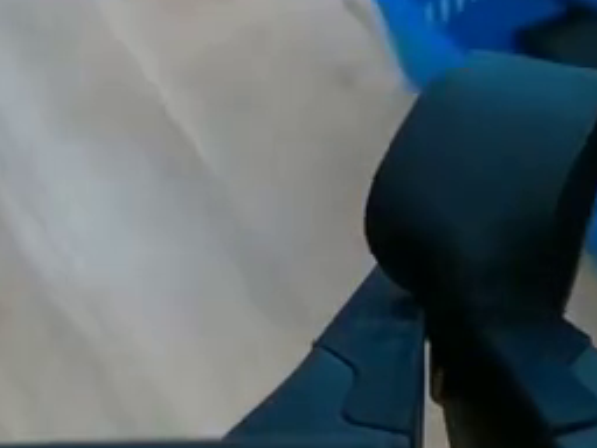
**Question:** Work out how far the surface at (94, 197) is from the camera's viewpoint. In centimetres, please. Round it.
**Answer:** 25

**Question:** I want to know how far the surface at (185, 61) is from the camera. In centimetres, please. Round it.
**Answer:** 27

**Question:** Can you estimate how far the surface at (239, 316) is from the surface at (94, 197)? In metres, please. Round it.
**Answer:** 0.06

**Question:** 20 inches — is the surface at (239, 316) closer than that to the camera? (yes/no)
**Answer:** Yes

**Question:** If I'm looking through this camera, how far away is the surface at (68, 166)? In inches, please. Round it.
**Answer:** 10

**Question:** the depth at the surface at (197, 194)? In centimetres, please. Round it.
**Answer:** 25

